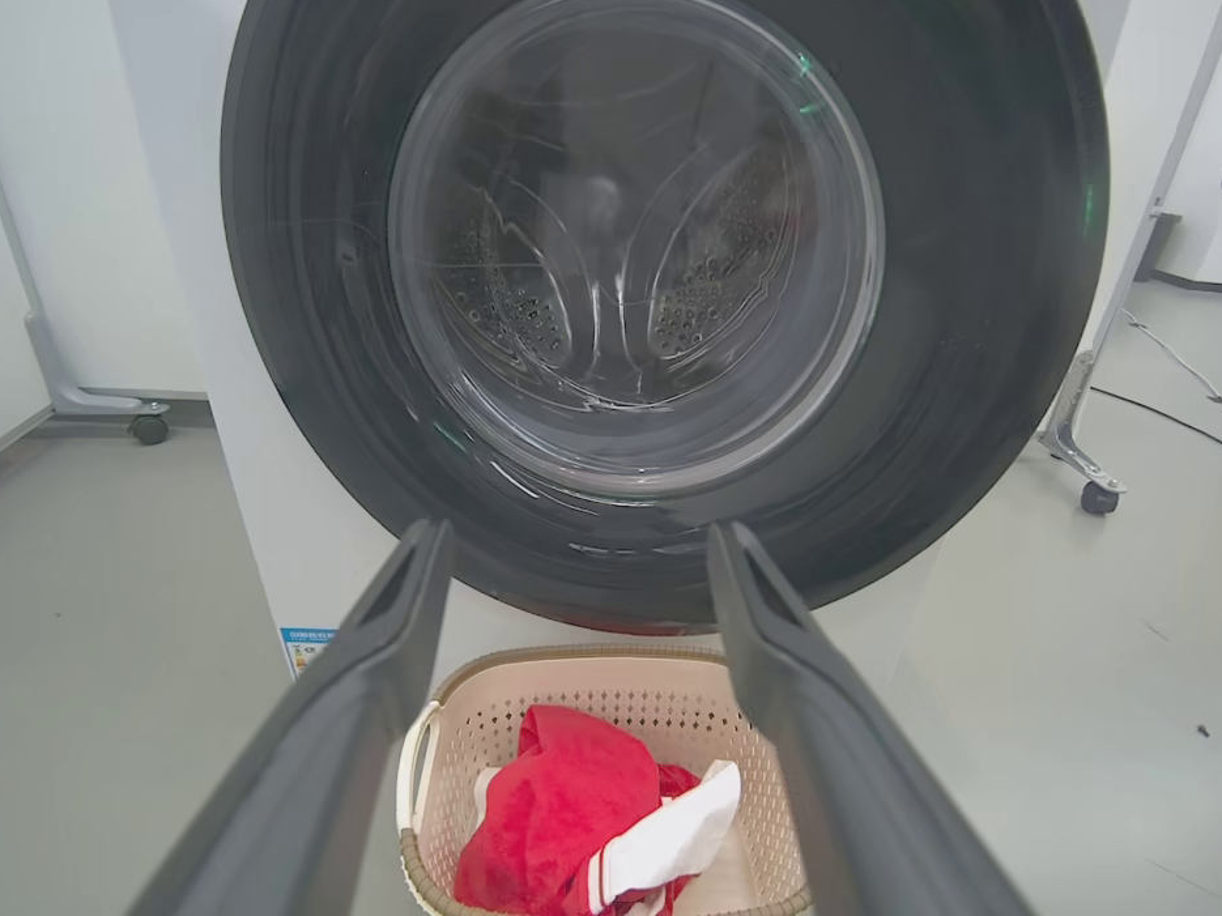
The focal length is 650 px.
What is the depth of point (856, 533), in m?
0.398
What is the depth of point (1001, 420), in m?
0.337
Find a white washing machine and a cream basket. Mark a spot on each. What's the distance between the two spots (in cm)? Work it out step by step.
White washing machine: at (639, 238), depth: about 43.0 cm
Cream basket: at (658, 689), depth: about 53.2 cm
Difference across the image: about 34.2 cm
Depth difference = 53.2 - 43.0 = 10.2 cm
Total distance = sqrt(difference across the image^2 + depth difference^2) = sqrt(34.2^2 + 10.2^2) = 35.7 cm
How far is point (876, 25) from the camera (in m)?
0.314
